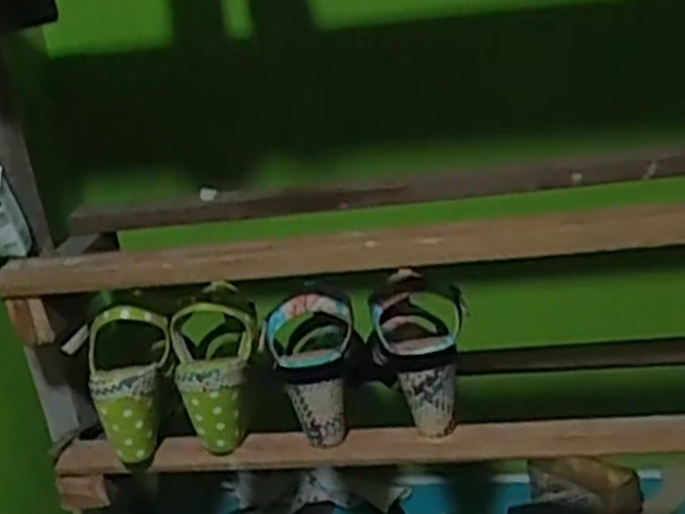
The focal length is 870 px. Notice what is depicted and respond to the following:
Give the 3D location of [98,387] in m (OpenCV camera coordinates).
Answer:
(-0.222, 0.118, 0.787)

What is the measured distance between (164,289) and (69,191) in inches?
14.97

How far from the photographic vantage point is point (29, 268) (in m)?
0.784

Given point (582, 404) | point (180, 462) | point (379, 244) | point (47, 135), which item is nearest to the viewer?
point (379, 244)

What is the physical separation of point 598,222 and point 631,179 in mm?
180

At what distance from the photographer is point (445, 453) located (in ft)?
2.589

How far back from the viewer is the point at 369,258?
71.6 cm

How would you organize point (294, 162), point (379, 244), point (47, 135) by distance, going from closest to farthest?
point (379, 244), point (47, 135), point (294, 162)

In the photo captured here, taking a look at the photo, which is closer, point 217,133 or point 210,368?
point 210,368

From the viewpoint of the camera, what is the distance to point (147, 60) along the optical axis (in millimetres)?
1063

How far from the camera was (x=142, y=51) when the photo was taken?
3.439 ft

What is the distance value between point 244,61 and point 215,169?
227 millimetres

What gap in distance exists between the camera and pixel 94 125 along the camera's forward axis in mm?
1114

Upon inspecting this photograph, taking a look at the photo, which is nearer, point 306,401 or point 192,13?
point 306,401

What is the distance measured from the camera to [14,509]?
91.1cm

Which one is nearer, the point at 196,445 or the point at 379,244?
the point at 379,244

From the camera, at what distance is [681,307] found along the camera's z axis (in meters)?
1.072

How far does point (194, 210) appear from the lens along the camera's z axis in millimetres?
916

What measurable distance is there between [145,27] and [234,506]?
0.624 m

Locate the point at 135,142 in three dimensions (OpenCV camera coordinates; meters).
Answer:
(-0.268, -0.149, 1.123)

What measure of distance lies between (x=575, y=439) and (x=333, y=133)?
63.6cm

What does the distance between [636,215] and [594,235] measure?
3.8 centimetres

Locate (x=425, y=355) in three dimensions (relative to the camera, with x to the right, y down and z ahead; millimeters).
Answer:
(72, 86, 758)
